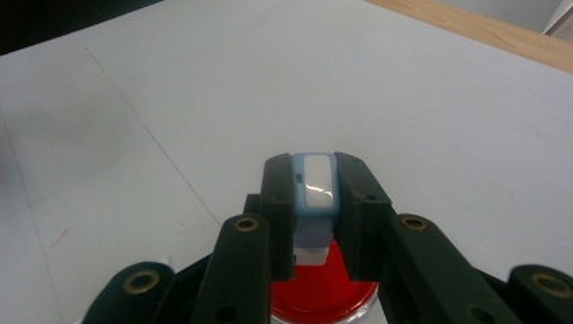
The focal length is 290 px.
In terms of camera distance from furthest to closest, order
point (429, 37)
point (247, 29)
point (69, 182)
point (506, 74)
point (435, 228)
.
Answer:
point (247, 29) > point (429, 37) > point (506, 74) > point (69, 182) > point (435, 228)

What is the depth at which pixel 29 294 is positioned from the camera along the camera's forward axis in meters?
0.16

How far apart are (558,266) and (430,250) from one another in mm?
147

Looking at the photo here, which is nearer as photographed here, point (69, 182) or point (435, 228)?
point (435, 228)

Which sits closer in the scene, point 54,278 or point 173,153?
point 54,278

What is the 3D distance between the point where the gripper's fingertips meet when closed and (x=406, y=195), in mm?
99

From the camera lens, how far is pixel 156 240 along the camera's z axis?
0.18 m

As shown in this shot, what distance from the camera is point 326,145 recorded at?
0.21 metres

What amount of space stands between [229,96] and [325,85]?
0.279ft

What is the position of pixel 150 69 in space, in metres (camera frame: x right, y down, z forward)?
(-0.137, -0.093, 0.296)

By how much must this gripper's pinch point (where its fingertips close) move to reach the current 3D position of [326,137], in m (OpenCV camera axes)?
(0.021, -0.025, 0.108)

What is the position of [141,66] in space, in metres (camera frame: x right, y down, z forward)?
(-0.148, -0.097, 0.299)

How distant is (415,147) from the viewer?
0.681ft

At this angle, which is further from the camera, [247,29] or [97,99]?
[247,29]

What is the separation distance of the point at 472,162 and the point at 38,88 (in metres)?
0.39

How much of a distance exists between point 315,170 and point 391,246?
0.108ft

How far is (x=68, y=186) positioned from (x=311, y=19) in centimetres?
28.9

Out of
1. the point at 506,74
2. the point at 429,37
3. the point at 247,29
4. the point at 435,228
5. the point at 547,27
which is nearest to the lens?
the point at 435,228

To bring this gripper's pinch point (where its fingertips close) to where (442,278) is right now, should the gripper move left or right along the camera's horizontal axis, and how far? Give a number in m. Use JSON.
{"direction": "right", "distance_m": 0.020}

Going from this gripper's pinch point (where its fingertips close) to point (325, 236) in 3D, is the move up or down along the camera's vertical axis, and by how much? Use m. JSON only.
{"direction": "down", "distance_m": 0.018}

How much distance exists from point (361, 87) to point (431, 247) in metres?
0.21

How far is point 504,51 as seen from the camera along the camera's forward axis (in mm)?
272

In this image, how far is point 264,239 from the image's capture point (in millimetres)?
65

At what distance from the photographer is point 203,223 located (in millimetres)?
182

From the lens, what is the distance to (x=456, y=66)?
10.34 inches

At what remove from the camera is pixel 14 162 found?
0.23m

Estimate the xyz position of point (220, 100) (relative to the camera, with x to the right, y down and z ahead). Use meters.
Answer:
(-0.057, -0.053, 0.257)
